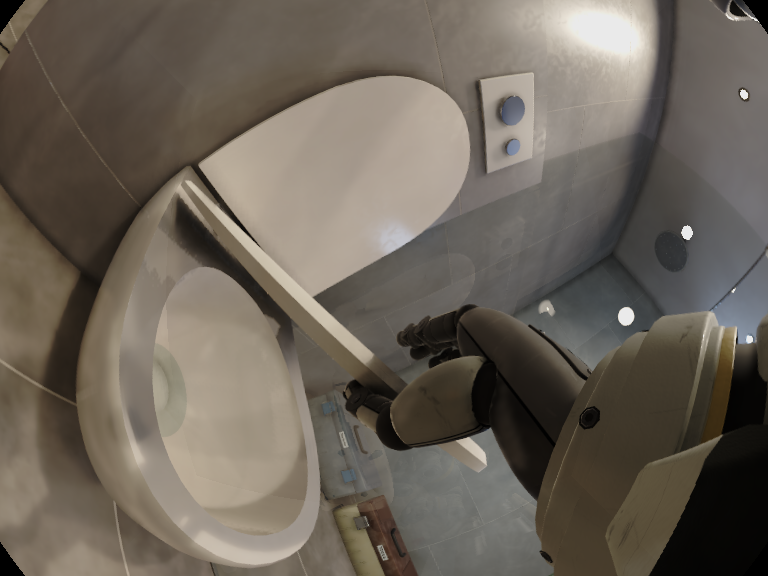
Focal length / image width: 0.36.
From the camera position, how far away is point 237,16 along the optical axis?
0.706ft

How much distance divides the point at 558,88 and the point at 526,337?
2.886 feet

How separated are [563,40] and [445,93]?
50.4 centimetres

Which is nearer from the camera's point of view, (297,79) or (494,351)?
(494,351)

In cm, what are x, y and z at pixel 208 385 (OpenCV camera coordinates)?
(-32.4, 18.0, 42.0)

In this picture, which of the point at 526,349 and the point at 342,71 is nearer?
the point at 526,349

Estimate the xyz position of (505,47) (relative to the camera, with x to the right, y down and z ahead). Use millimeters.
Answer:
(236, -466, 357)

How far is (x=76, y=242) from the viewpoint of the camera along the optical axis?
1.037 feet

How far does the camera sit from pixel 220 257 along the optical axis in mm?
378

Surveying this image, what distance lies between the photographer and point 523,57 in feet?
1.238

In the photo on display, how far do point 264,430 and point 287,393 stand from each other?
77mm

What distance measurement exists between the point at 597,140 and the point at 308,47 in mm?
1034

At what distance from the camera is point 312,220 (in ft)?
1.536

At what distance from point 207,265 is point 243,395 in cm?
24.3

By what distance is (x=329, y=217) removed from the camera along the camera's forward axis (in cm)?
48.0

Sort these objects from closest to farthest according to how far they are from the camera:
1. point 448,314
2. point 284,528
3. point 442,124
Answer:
point 448,314 → point 284,528 → point 442,124

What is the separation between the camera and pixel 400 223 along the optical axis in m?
0.564

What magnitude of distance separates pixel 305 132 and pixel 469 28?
13.91 inches

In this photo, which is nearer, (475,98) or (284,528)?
(284,528)

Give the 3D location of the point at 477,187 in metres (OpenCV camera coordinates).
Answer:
(0.226, -0.243, 0.615)

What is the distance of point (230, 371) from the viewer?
0.443 m

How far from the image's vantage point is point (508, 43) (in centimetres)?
35.0

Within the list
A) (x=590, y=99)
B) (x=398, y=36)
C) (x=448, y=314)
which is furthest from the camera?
(x=590, y=99)
